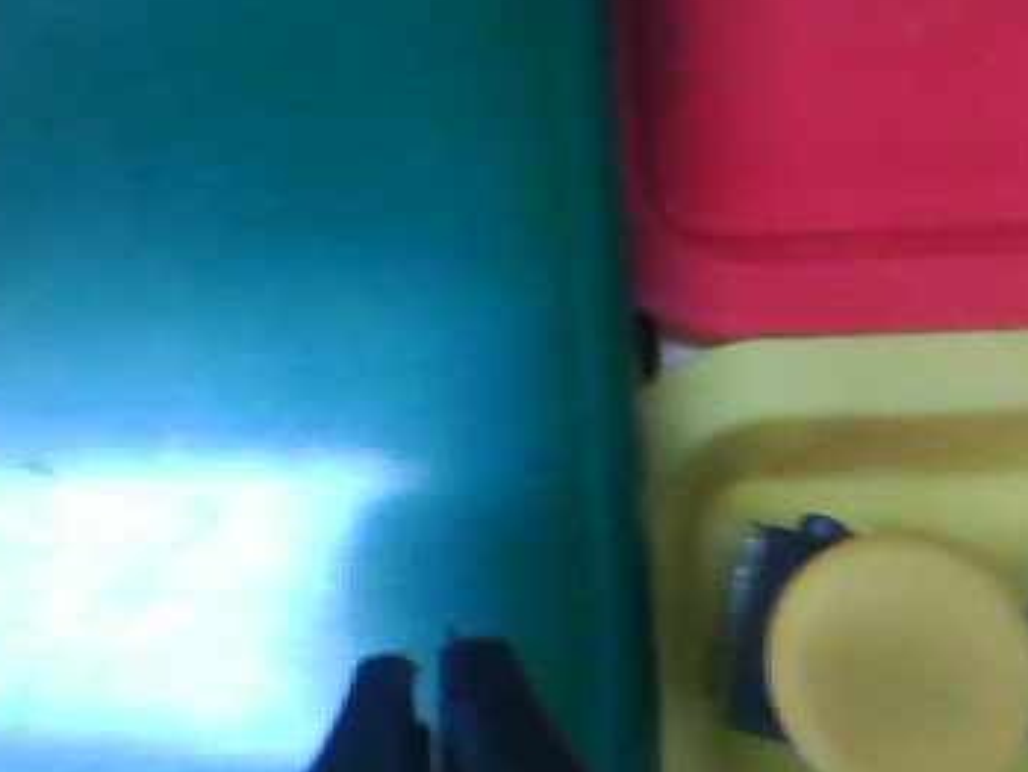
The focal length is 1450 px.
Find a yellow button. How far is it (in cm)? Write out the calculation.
Location: (911, 682)
Endpoints: (793, 744), (1011, 598)
Size in the image = √((1011 − 793)² + (744 − 598)²) = 262 px
Real size ≈ 3.7 cm
Depth = focal length × real size ÷ size in the image = 1450 × 3.7 ÷ 262 = 20.5 cm
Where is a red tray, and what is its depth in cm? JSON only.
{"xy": [911, 128], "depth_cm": 29.3}
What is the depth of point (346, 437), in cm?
22.0
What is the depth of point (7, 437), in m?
0.22
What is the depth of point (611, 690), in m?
0.21
